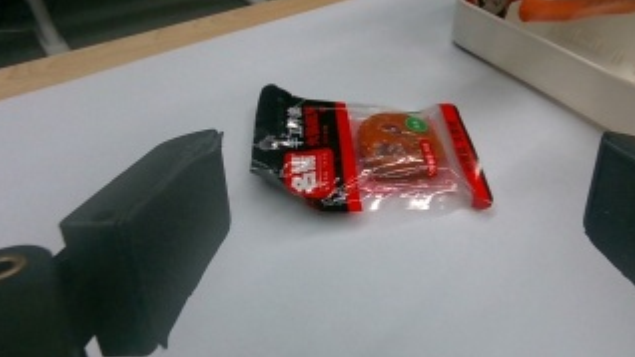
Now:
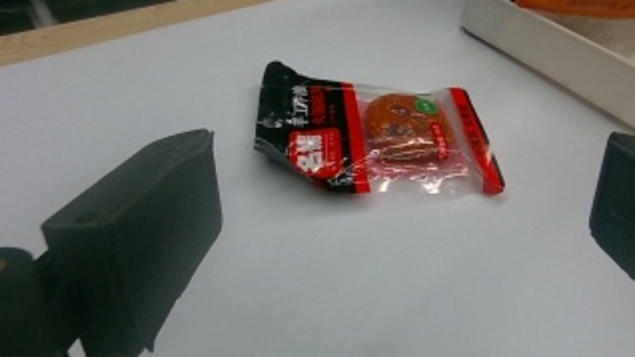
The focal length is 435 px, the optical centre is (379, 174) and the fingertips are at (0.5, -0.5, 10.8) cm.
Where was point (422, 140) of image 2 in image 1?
[412, 158]
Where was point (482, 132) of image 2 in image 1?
[471, 148]
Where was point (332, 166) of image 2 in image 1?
[325, 186]
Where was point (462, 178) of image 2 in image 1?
[451, 194]
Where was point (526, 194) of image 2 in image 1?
[514, 208]
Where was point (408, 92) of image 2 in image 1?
[399, 110]
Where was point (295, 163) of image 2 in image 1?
[290, 184]
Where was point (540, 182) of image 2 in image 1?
[528, 195]
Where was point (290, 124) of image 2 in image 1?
[285, 146]
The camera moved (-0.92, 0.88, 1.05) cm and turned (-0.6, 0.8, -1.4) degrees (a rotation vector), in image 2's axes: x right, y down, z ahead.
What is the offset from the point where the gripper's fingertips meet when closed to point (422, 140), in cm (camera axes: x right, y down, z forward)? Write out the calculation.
Same point in image 1: (412, 158)
Lens distortion: small
Corrected for the turn = (412, 158) rotated by (0.6, -0.8, 1.4) degrees = (406, 154)
Disparity in x = 406 - 422 = -16 px
Pixels from centre = 406 - 379 = 27 px
Depth = (focal length · move right - pixels from centre · move ahead) / disparity = (435 · (-0.92) - 27 · 1.05) / (-16) = (-400.2 - 28.35) / (-16) = -428.55 / (-16) = 26.8 cm
Right of the camera = (x - centre x) · depth / focal length = (422 - 379) · 26.8 / 435 = 2.6 cm
Down from the camera = (y - centre y) · depth / focal length = (140 - 174) · 26.8 / 435 = -2.1 cm
Offset = (right, down, depth) - fingertips = (2.6, -2.1, 26.8) - (0.5, -0.5, 10.8) = (2.1, -1.6, 16.0) cm
Would the fingertips close on that exact spot? no
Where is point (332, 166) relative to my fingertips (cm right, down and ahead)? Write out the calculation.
Same point in image 1: (325, 186)
Lens distortion: small
Corrected for the turn = (325, 186) rotated by (0.6, -0.8, 1.4) degrees = (319, 180)
Disparity in y = 180 - 166 = 14 px
Pixels from centre = 180 - 174 = 6 px
Depth = (focal length · move down - pixels from centre · move ahead) / disparity = (435 · 0.88 - 6 · 1.05) / 14 = (382.8 - 6.3) / 14 = 376.5 / 14 = 26.9 cm
Right of the camera = (x - centre x) · depth / focal length = (332 - 379) · 26.9 / 435 = -2.9 cm
Down from the camera = (y - centre y) · depth / focal length = (166 - 174) · 26.9 / 435 = -0.5 cm
Offset = (right, down, depth) - fingertips = (-2.9, -0.5, 26.9) - (0.5, -0.5, 10.8) = (-3.4, 0.0, 16.1) cm
Would the fingertips close on that exact spot? no
